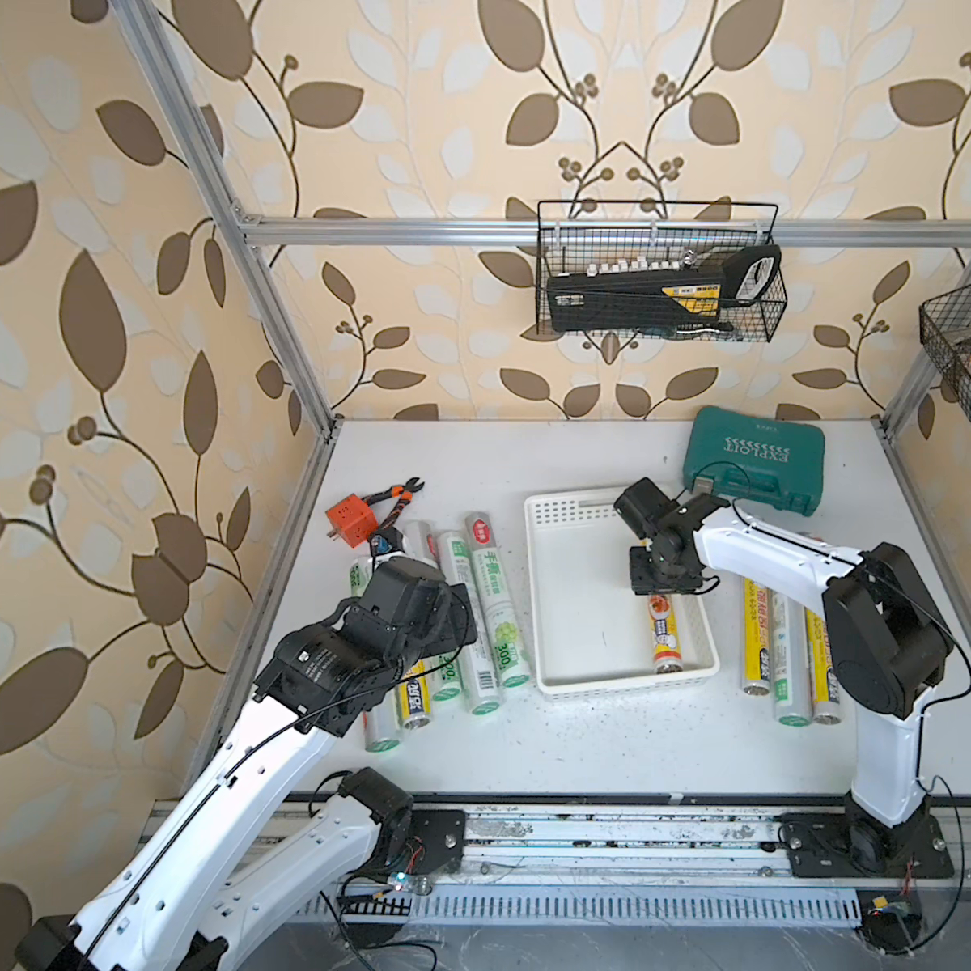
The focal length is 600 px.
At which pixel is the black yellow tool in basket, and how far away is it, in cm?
(684, 291), 82.4 cm
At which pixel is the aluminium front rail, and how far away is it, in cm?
(601, 845), 76.4 cm
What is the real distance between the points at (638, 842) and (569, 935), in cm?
13.0
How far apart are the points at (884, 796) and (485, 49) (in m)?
0.998
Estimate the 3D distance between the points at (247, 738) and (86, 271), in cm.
57.5
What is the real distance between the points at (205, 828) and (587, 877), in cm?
48.9
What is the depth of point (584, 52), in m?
0.764
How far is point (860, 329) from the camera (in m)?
1.093
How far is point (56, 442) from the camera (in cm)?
63.7
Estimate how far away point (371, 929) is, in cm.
70.4
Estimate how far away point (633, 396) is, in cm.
121.2
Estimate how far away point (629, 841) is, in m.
0.763
